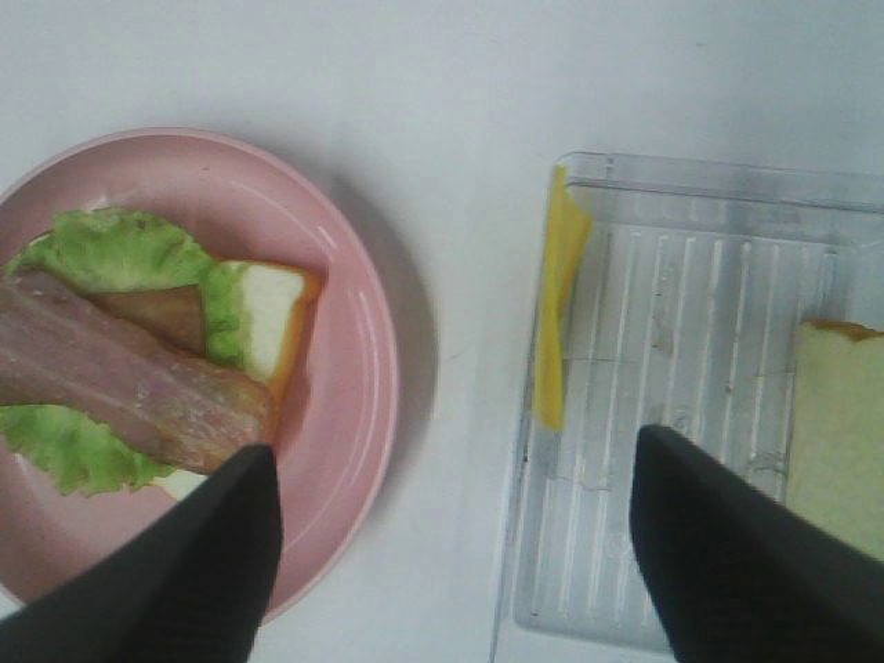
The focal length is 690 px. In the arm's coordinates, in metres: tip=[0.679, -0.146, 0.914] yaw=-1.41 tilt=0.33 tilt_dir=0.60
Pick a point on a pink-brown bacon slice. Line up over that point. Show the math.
Pink-brown bacon slice: pixel (180, 408)
Spot straight below the gripper: (491, 351)
Error right in the image ≈ -0.123 m
Error up in the image ≈ -0.021 m
Image right, in the arm's axes = (cos(yaw), sin(yaw)) = (cos(-1.41), sin(-1.41)) = (0.160, -0.987)
Image up, in the arm's axes = (-sin(yaw), cos(yaw)) = (0.987, 0.160)
Move = error right * image right + error up * image up = -0.123 * (0.160, -0.987) + (-0.021) * (0.987, 0.160) = (-0.040, 0.118) m
New position = tip + move = (0.679, -0.146) + (-0.040, 0.118) = (0.639, -0.028) m
Distance to move = sqrt((-0.040)^2 + 0.118^2) = 0.125 m
Already lined up (within 0.02 m)? 0.125 >= 0.02, so no
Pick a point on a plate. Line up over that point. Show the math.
Plate: pixel (241, 199)
Spot straight below the gripper: (491, 351)
Error right in the image ≈ -0.110 m
Error up in the image ≈ 0.065 m
Image right, in the arm's axes = (cos(yaw), sin(yaw)) = (cos(-1.41), sin(-1.41)) = (0.160, -0.987)
Image up, in the arm's axes = (-sin(yaw), cos(yaw)) = (0.987, 0.160)
Move = error right * image right + error up * image up = -0.110 * (0.160, -0.987) + 0.065 * (0.987, 0.160) = (0.047, 0.119) m
New position = tip + move = (0.679, -0.146) + (0.047, 0.119) = (0.726, -0.027) m
Distance to move = sqrt(0.047^2 + 0.119^2) = 0.128 m
Already lined up (within 0.02 m)? 0.128 >= 0.02, so no
